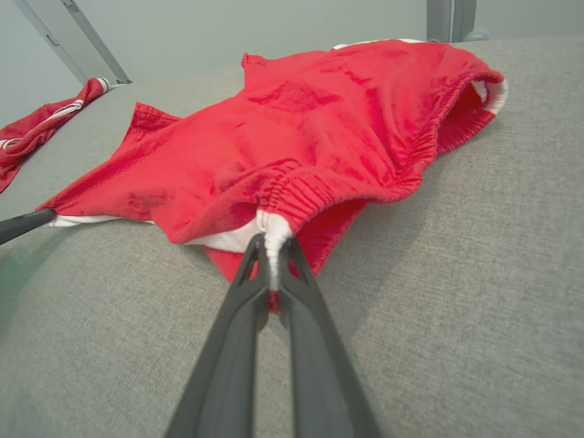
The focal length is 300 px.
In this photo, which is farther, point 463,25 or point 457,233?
point 463,25

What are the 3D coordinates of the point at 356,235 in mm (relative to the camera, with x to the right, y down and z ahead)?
(36, 9, 174)

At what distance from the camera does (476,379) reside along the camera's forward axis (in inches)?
4.83

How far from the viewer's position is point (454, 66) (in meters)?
0.20

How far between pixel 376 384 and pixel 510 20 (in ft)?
1.97

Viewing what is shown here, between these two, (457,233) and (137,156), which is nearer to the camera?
(457,233)

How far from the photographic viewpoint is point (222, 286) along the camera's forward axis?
7.04 inches

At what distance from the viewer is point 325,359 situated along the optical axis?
0.06m

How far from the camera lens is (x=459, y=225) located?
162 millimetres

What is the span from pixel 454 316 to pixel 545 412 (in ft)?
0.14

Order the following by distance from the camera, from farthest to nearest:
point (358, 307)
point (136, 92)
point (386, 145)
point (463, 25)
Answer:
1. point (463, 25)
2. point (136, 92)
3. point (386, 145)
4. point (358, 307)

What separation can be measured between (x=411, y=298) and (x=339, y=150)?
0.09 meters

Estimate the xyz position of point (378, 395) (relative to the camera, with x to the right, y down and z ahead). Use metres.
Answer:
(0.036, 0.073, 0.128)

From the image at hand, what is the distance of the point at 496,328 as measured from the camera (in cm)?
13.1

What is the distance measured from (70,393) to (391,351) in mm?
194

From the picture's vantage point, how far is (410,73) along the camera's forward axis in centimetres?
21.0

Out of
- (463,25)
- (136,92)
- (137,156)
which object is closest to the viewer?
(137,156)

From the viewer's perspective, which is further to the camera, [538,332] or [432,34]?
[432,34]

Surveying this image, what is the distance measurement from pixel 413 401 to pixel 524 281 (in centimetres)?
7.2

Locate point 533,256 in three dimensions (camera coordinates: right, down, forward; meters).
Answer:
(0.109, 0.017, 0.144)

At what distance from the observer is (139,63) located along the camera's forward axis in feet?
3.02

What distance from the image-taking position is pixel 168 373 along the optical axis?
15.9 cm

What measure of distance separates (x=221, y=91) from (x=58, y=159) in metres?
0.26
